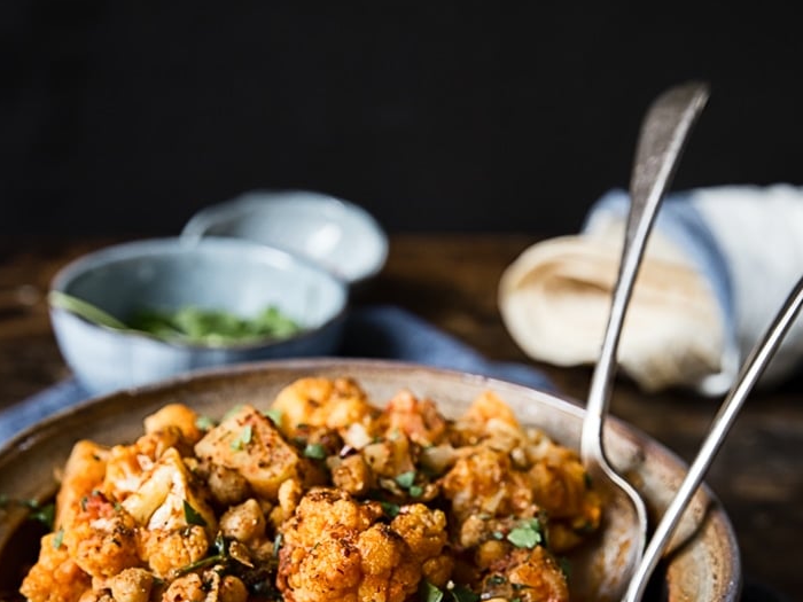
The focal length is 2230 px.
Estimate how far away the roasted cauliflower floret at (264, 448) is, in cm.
51.9
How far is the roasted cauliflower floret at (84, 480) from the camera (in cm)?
53.0
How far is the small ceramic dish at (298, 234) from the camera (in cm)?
100.3
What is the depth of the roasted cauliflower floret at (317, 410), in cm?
55.5
